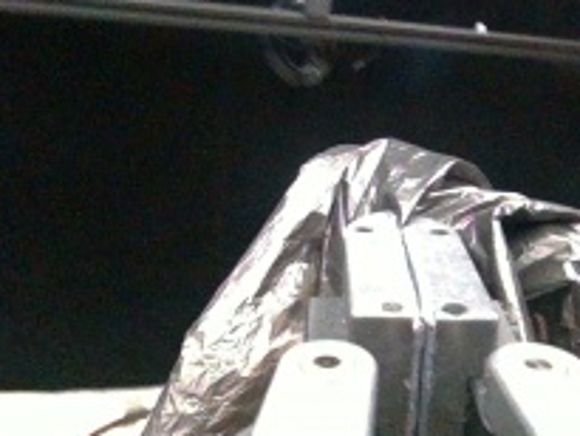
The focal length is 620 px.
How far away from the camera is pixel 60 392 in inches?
53.79

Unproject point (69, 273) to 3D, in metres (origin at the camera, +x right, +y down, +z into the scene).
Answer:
(-0.437, 0.110, 1.258)

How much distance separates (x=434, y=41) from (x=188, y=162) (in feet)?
1.689

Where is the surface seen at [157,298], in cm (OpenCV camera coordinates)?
(-27.6, 16.9, 131.2)

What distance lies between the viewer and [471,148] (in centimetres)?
129.5

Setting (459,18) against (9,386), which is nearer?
(459,18)

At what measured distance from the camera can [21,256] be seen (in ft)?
4.030

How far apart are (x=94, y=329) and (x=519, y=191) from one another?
38.31 inches

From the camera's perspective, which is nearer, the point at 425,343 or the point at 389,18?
the point at 425,343

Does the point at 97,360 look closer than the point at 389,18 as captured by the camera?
No

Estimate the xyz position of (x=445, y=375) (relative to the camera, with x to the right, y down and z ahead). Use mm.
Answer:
(21, 21, 80)

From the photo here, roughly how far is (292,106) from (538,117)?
1.776 ft

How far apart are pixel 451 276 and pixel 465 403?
0.018 m

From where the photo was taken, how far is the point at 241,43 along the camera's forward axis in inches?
44.34

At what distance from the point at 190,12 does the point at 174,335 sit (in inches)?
26.99

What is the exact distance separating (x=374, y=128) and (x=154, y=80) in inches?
17.18

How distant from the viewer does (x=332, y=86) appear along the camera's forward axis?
1190mm

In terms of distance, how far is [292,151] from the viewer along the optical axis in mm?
1233

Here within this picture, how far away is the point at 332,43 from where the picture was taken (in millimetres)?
1139

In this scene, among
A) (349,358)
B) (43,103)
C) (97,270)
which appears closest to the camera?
(349,358)

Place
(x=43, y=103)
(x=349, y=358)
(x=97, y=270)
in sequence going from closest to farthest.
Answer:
(x=349, y=358) < (x=43, y=103) < (x=97, y=270)

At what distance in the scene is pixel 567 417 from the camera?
0.061m

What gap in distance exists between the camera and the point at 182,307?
133.0 centimetres
